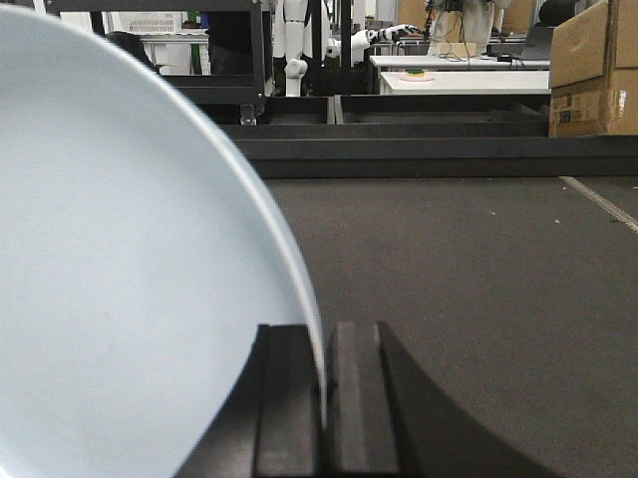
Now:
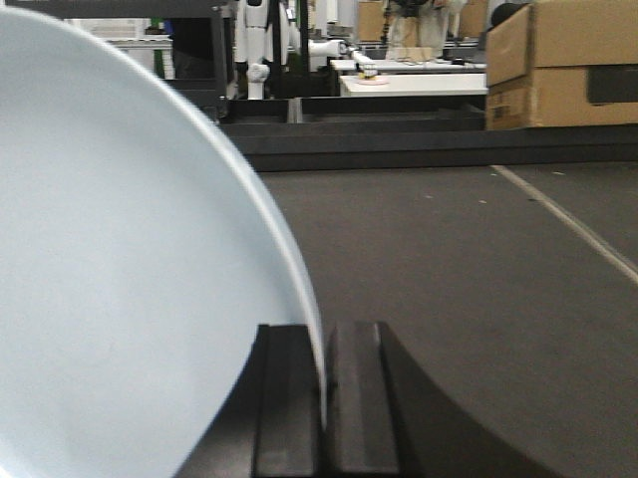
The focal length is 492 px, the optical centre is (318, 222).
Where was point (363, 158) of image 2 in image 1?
[414, 166]
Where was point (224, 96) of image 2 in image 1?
[262, 93]
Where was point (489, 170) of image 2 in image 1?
[559, 183]
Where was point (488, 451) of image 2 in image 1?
on the gripper
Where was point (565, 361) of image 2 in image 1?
out of view
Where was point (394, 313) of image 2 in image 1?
[467, 362]
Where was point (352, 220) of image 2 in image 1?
[406, 239]
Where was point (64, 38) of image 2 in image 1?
moved
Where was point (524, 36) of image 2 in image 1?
[603, 32]
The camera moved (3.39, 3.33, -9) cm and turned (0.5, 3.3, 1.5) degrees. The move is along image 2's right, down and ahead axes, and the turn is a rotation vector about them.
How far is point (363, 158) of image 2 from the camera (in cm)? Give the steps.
Same point in image 1: (414, 166)
Lens distortion: small
With the camera's turn undone = (414, 166) rotated by (-0.5, -3.3, -1.5) degrees = (383, 169)
Disparity in x = 383 - 363 = 20 px
Pixels from centre = 383 - 318 = 65 px
Depth = (focal length × move right - pixels from centre × move ahead) / disparity = (492 × 3.39 - 65 × (-9)) / 20 = (1667.88 - (-585)) / 20 = 2252.88 / 20 = 112.6 cm
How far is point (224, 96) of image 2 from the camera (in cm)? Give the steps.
Same point in image 1: (262, 93)
Lens distortion: small
With the camera's turn undone = (262, 93) rotated by (-0.5, -3.3, -1.5) degrees = (230, 98)
Disparity in x = 230 - 224 = 6 px, too small to triangulate
Depth by eye ≈ 175.1 cm
